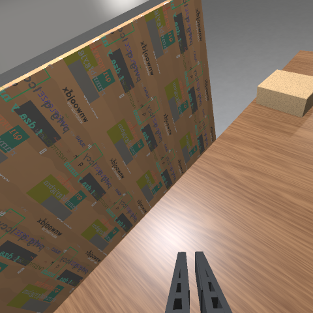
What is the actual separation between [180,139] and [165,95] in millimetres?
174

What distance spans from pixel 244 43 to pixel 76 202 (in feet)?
7.651

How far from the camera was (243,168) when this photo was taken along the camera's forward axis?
10.71 inches

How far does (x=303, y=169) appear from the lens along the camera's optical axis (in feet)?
0.808

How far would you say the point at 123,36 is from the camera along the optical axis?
433mm

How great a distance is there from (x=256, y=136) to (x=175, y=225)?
174 mm

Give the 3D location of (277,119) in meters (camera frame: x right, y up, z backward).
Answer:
(0.187, 0.057, -0.313)

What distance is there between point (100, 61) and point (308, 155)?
1.274ft

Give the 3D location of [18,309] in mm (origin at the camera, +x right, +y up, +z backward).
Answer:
(-315, -352, -521)

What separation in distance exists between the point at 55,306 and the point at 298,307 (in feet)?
2.113

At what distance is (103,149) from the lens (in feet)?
1.660

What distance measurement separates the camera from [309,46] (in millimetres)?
1768

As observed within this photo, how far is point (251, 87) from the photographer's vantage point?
1592mm

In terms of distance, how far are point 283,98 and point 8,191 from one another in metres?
0.486

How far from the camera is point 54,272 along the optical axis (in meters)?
0.552

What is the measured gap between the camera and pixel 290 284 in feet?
0.585

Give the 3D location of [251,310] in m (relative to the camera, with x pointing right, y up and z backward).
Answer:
(0.081, -0.131, -0.175)

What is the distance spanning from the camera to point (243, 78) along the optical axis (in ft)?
5.611

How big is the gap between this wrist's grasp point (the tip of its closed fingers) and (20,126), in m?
0.362
